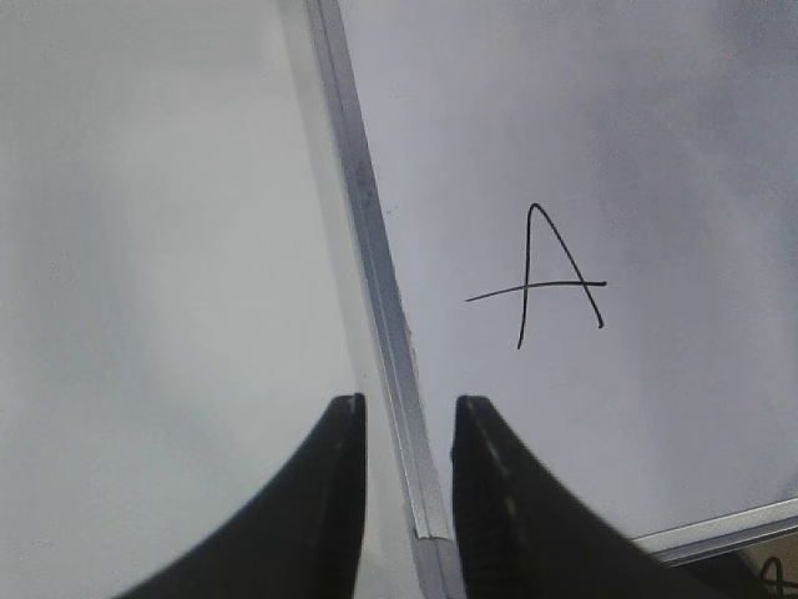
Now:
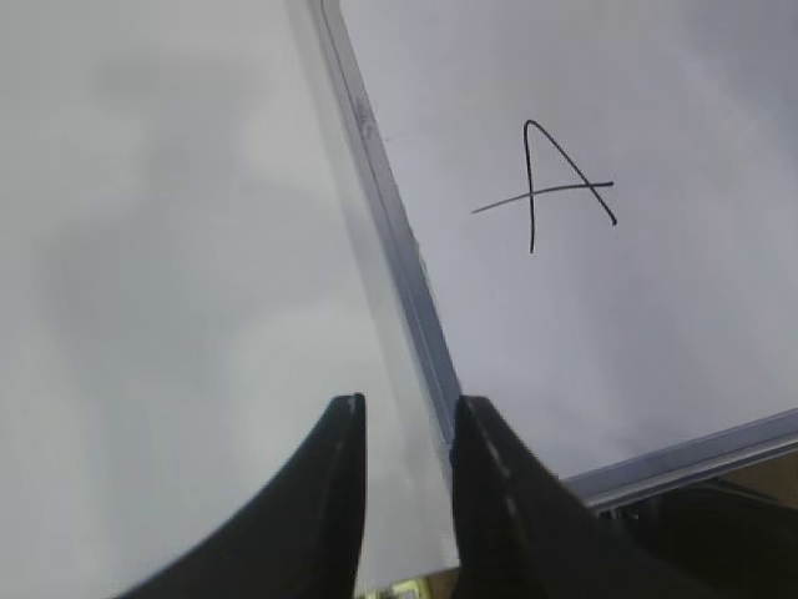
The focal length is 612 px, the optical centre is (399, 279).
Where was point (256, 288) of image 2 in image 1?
[244, 364]
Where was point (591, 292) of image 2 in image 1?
[569, 394]
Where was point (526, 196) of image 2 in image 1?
[521, 288]
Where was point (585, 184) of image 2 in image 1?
[579, 281]
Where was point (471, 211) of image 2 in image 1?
[466, 300]
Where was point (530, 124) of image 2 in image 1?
[535, 208]
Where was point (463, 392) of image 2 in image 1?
[440, 483]
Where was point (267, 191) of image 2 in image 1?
[257, 257]
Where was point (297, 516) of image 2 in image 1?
on the gripper
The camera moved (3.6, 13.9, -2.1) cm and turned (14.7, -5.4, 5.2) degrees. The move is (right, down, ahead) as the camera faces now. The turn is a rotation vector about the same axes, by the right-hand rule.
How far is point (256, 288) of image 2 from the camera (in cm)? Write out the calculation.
In image 1: (244, 364)
Lens distortion: small
With the camera's turn undone = (244, 364) rotated by (-14.7, 5.4, -5.2) degrees = (311, 543)
Shift in y = 543 − 288 = 255 px
Pixels from centre = 543 − 279 = 264 px
Depth = (focal length × move down − pixels from centre × move ahead) ÷ shift = (612 × 13.9 − 264 × (-2.1)) ÷ 255 = (8506.8 − (-554.4)) ÷ 255 = 9061.2 ÷ 255 = 35.5 cm
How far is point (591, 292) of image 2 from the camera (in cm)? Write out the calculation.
In image 1: (569, 394)
Lens distortion: small
With the camera's turn undone = (569, 394) rotated by (-14.7, 5.4, -5.2) degrees = (670, 555)
Shift in y = 555 − 292 = 263 px
Pixels from centre = 555 − 279 = 276 px
Depth = (focal length × move down − pixels from centre × move ahead) ÷ shift = (612 × 13.9 − 276 × (-2.1)) ÷ 263 = (8506.8 − (-579.6)) ÷ 263 = 9086.4 ÷ 263 = 34.5 cm
